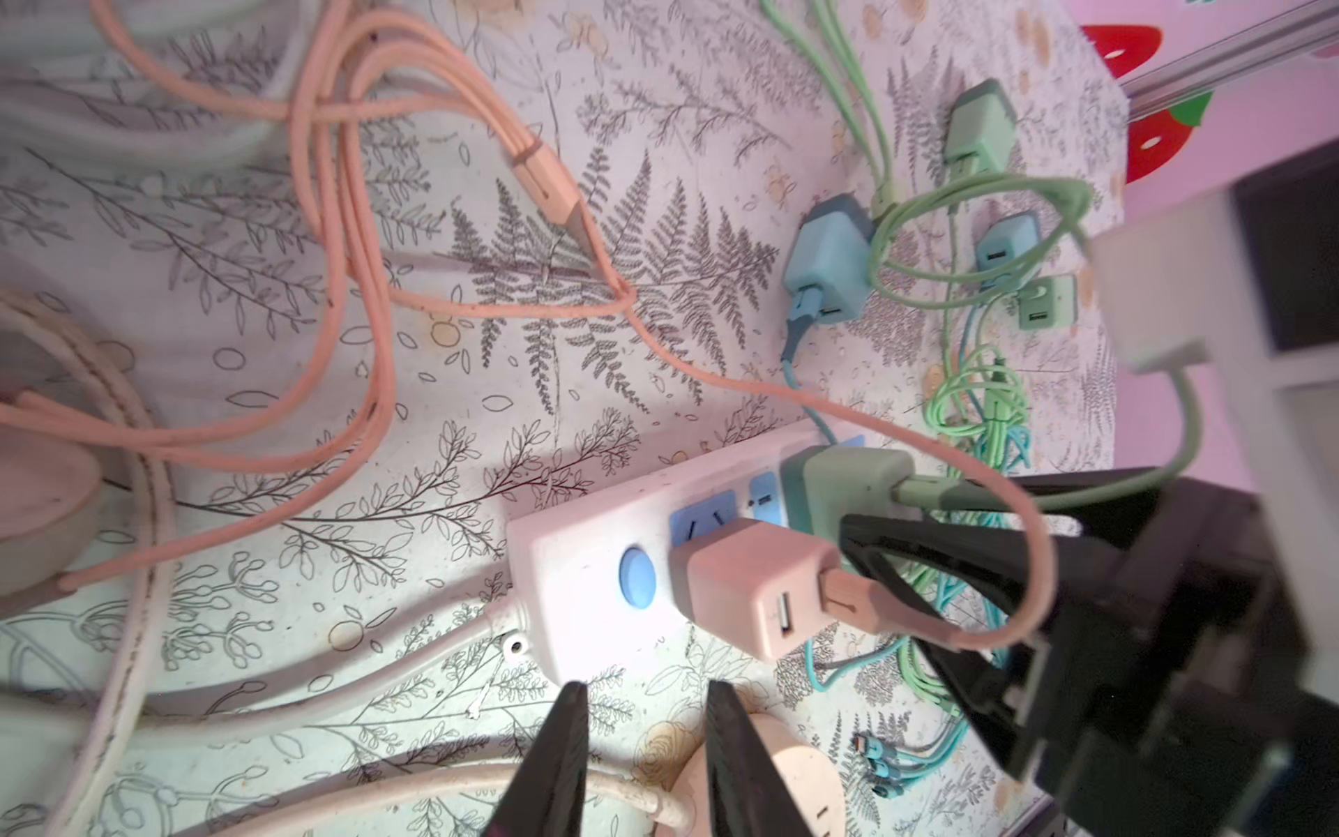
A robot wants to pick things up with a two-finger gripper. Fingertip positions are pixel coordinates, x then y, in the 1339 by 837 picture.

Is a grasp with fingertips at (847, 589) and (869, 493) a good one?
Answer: No

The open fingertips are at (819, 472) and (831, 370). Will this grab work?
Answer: Yes

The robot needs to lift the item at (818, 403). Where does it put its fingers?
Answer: [[828, 392], [858, 446]]

